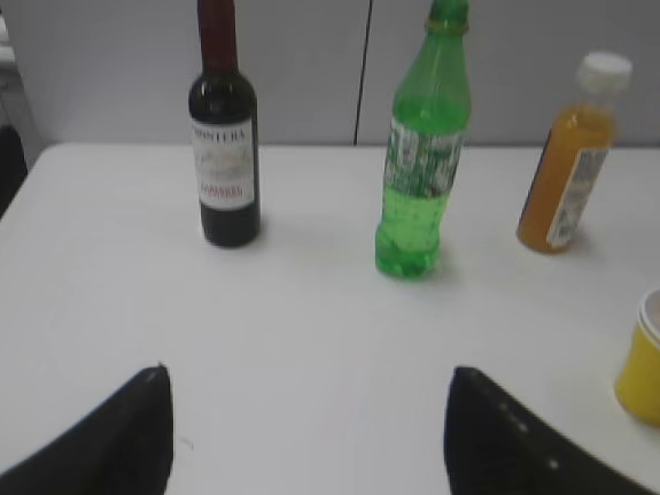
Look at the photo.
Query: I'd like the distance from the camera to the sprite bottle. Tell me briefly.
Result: The camera is separated from the sprite bottle by 17.7 inches.
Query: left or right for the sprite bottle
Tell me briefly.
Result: Relative to the gripper, the sprite bottle is on the right.
